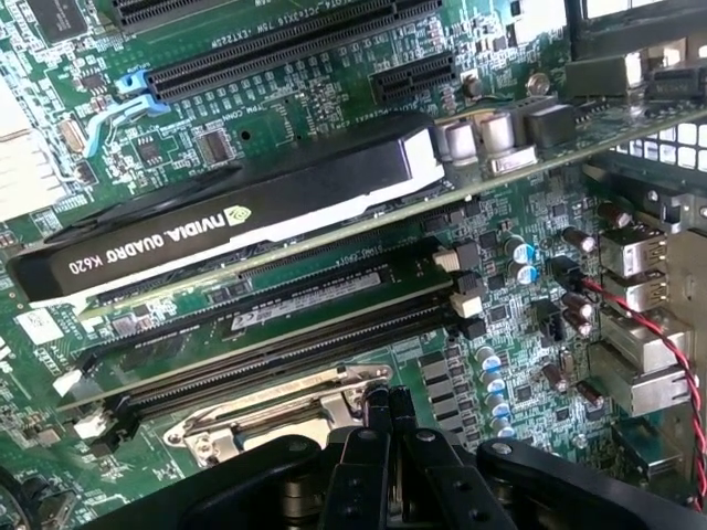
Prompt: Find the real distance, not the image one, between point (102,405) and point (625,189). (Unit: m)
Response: about 0.214 m

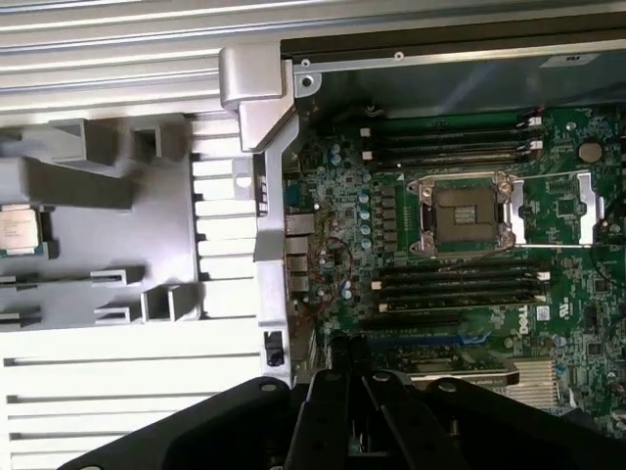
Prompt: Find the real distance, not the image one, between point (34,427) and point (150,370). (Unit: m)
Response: about 0.141 m

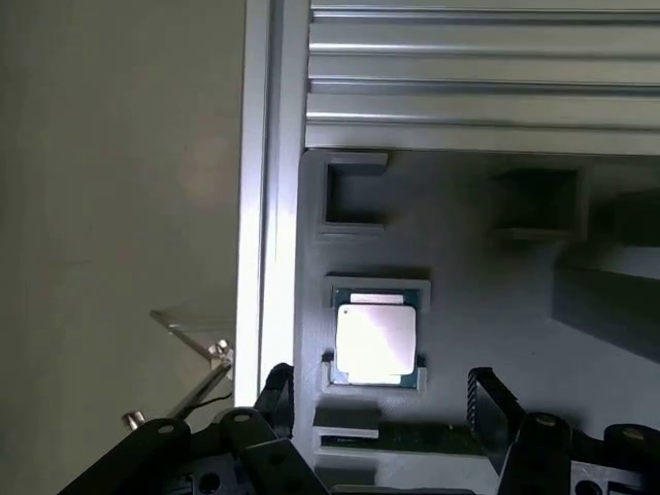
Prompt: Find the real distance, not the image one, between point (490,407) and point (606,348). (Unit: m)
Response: about 0.147 m

